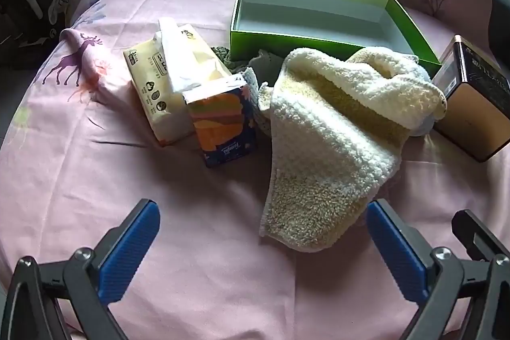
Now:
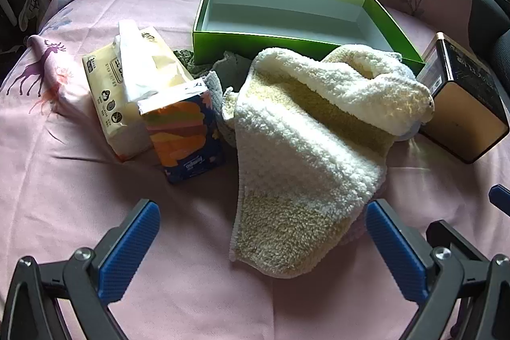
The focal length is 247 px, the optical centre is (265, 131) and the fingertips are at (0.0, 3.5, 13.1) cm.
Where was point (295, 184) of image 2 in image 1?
[321, 167]
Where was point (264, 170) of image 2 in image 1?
[294, 154]
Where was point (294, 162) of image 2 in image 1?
[321, 148]
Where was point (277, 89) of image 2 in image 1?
[307, 85]
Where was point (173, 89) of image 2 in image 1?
[214, 82]
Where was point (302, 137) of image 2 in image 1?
[328, 127]
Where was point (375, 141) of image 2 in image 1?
[392, 134]
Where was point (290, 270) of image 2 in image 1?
[313, 243]
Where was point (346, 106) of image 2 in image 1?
[367, 101]
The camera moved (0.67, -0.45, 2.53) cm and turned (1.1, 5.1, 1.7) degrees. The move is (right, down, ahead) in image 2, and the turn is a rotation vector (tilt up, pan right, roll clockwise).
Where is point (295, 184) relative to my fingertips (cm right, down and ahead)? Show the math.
Same point in image 1: (321, 167)
Lens distortion: small
With the camera's turn undone = (321, 167) rotated by (-1.1, -5.1, -1.7) degrees = (300, 170)
Shift in y = 170 - 184 = -14 px
Pixels from centre = 170 - 131 = 39 px
Depth = (focal length * move down - pixels from centre * move ahead) / shift = (247 * (-0.45) - 39 * 2.53) / (-14) = (-111.15 - 98.67) / (-14) = -209.82 / (-14) = 15.0 cm
Right of the camera = (x - centre x) * depth / focal length = (295 - 265) * 15.0 / 247 = 1.8 cm
Down from the camera = (y - centre y) * depth / focal length = (184 - 131) * 15.0 / 247 = 3.2 cm
From the fingertips = (right, down, depth) - fingertips = (1.8, 3.2, 15.0) - (0.0, 3.5, 13.1) = (1.8, -0.3, 1.9) cm
Between the fingers? no
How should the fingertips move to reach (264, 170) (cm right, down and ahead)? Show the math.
Same point in image 1: (294, 154)
Lens distortion: small
With the camera's turn undone = (294, 154) rotated by (-1.1, -5.1, -1.7) degrees = (273, 158)
Shift in y = 158 - 170 = -12 px
Pixels from centre = 158 - 131 = 27 px
Depth = (focal length * move down - pixels from centre * move ahead) / shift = (247 * (-0.45) - 27 * 2.53) / (-12) = (-111.15 - 68.31) / (-12) = -179.46 / (-12) = 15.0 cm
Right of the camera = (x - centre x) * depth / focal length = (264 - 265) * 15.0 / 247 = -0.1 cm
Down from the camera = (y - centre y) * depth / focal length = (170 - 131) * 15.0 / 247 = 2.4 cm
From the fingertips = (right, down, depth) - fingertips = (-0.1, 2.4, 15.0) - (0.0, 3.5, 13.1) = (-0.1, -1.1, 1.9) cm
Between the fingers? no
